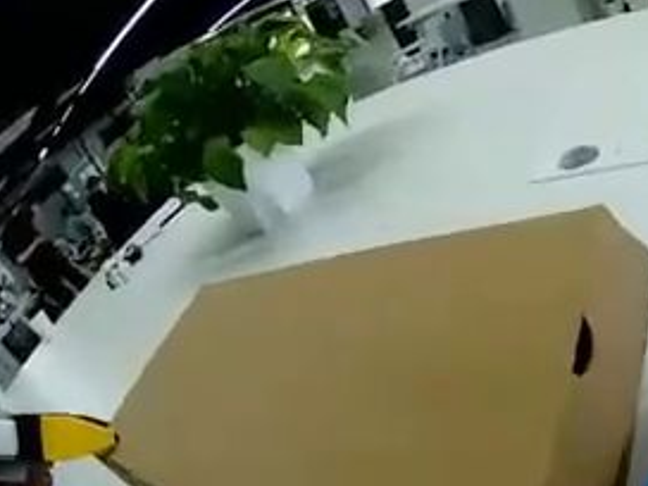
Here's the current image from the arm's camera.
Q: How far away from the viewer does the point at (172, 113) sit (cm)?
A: Around 61.3 cm
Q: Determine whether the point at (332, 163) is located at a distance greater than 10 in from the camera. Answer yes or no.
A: Yes
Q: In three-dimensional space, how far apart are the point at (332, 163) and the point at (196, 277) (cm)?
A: Around 28.9 cm
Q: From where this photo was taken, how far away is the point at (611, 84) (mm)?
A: Around 500 mm
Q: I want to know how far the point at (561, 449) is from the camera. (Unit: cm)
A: Around 10.7 cm
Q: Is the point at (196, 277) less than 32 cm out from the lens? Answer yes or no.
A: No
